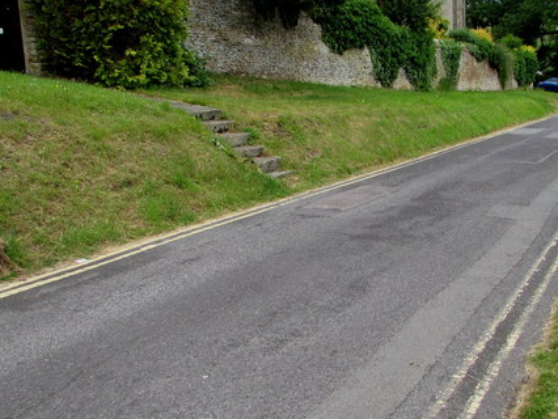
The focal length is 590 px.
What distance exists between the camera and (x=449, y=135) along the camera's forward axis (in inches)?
748

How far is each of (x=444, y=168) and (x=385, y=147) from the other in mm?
2194

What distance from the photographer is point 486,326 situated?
5378 millimetres

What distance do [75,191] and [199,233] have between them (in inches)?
76.9

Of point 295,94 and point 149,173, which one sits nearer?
point 149,173

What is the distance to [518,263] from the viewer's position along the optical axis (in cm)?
712

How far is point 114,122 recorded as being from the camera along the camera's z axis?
11175 millimetres

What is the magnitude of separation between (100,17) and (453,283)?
41.2 ft

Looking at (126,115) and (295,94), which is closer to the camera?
(126,115)

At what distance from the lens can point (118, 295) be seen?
6.49 metres

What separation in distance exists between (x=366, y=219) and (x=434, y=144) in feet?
30.7

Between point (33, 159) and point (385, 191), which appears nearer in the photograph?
point (33, 159)

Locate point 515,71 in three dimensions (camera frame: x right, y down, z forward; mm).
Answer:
(18593, -10889, 44094)

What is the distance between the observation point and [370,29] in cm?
2665

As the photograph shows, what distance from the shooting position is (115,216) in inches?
356

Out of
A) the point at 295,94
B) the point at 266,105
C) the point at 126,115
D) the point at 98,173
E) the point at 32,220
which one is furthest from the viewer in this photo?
the point at 295,94

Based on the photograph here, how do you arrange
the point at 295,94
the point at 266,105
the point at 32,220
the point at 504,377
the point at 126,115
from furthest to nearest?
the point at 295,94 > the point at 266,105 > the point at 126,115 > the point at 32,220 > the point at 504,377

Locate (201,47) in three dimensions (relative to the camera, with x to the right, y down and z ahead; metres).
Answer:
(-2.68, -5.71, 20.96)

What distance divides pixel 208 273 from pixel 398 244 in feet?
8.57

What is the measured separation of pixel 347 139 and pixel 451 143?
515 cm

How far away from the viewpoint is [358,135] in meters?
15.6

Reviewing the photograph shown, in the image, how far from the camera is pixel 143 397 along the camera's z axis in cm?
440

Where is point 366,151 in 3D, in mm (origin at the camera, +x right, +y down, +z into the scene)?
(2271, -1517, 15014)
